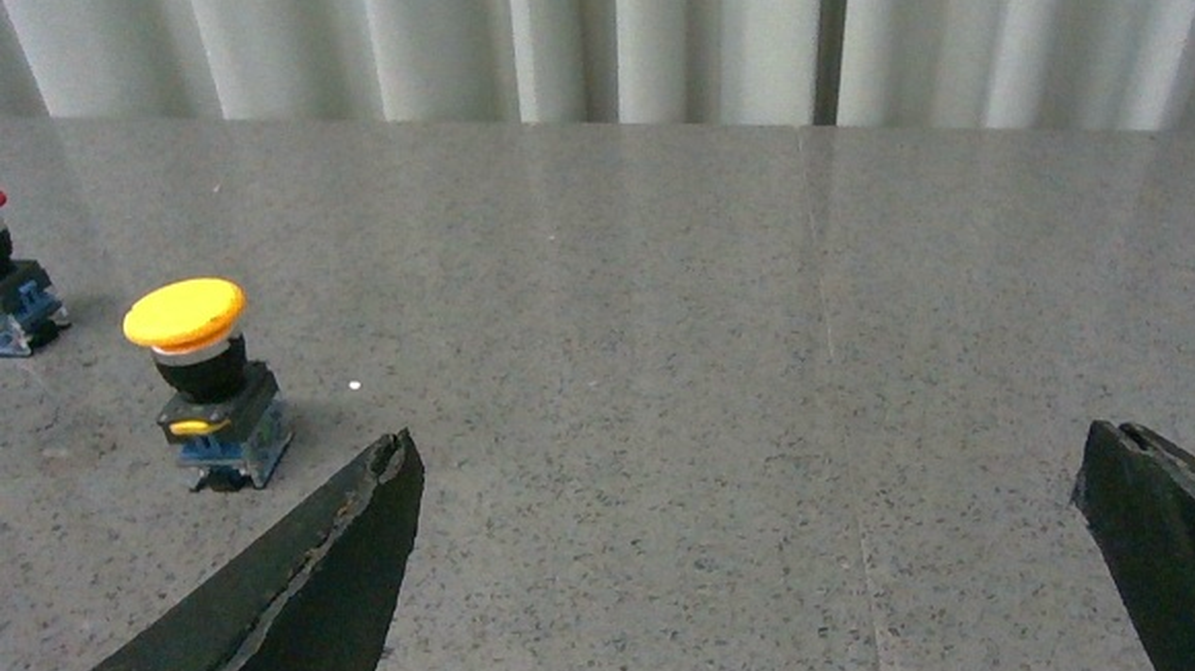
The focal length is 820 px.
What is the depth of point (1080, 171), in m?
0.573
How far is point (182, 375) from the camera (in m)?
0.285
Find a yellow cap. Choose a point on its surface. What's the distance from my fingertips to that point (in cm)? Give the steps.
Where the fingertips would meet: pixel (724, 452), depth ≈ 10.0 cm
Yellow cap: pixel (186, 315), depth ≈ 28.1 cm
Forward = object depth - fingertip depth = 28.1 - 10.0 = 18.1 cm
Right of the fingertips ≈ -17.1 cm
Down from the fingertips ≈ -0.6 cm
Straight-line distance = sqrt(forward^2 + right^2 + down^2) = sqrt(18.1^2 + (-17.1)^2 + (-0.6)^2) = 24.9 cm
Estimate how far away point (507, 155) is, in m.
0.601
